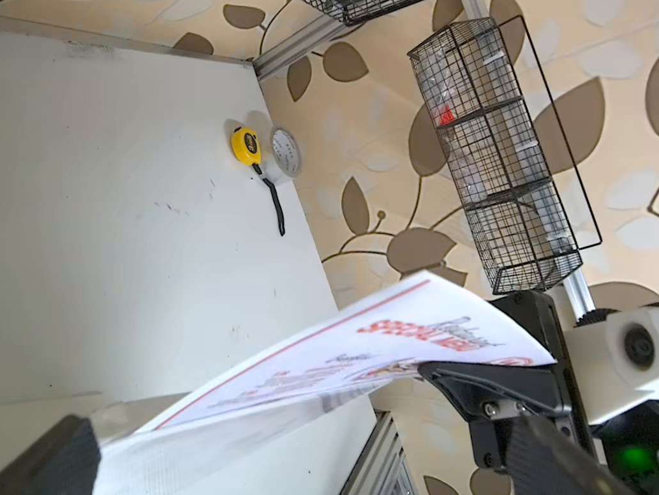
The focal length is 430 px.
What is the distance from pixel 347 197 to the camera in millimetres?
879

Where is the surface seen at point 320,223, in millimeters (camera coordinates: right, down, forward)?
(-22, -51, 917)

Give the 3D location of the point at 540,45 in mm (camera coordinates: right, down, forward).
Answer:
(334, -303, 669)

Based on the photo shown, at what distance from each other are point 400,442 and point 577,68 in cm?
73.4

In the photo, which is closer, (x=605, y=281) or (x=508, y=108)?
(x=508, y=108)

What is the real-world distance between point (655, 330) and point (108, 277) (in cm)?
47.3

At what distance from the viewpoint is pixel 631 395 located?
10.26 inches

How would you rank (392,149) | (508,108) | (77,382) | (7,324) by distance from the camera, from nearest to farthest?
(7,324)
(77,382)
(508,108)
(392,149)

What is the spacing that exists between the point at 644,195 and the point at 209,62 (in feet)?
2.358

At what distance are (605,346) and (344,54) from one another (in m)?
0.689

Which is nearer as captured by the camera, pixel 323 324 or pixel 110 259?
pixel 323 324

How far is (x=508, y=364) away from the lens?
0.904 ft

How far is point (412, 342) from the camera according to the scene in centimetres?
19.5

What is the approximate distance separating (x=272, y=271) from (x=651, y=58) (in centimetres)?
64.1

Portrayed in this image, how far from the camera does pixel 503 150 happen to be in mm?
661

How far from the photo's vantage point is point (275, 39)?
0.796 metres

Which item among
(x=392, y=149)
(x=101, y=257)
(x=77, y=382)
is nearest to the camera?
(x=77, y=382)

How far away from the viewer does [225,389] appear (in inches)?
5.80

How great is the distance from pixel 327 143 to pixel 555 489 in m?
0.821

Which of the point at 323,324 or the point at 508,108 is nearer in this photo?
the point at 323,324

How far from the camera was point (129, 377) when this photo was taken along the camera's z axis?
464 mm

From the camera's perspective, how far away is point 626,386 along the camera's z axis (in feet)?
0.861

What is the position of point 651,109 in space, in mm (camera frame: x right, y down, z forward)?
(469, -192, 635)
